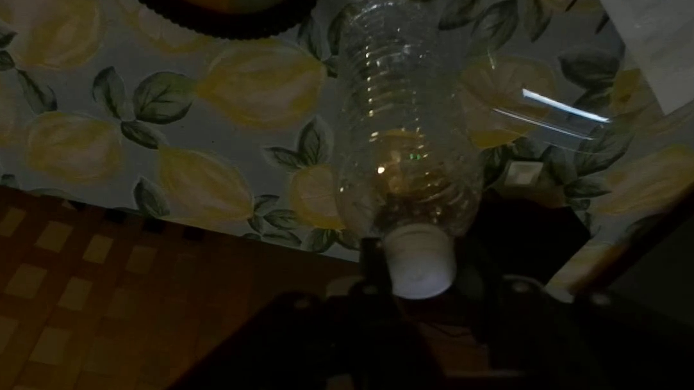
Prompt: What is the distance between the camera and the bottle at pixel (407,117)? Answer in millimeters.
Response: 195

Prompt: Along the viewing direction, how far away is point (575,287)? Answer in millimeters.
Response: 472

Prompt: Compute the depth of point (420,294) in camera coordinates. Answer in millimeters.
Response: 164

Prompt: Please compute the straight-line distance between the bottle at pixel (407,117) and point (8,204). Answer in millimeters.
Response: 600

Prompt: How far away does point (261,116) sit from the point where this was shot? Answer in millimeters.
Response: 345

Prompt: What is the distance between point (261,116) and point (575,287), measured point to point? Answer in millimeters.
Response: 351

